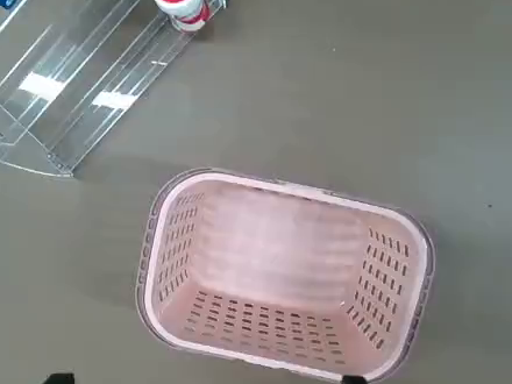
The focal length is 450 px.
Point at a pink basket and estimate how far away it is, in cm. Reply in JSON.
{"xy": [277, 275], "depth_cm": 64.7}
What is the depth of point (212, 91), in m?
0.615
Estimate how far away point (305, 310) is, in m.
0.650
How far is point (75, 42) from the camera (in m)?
0.608
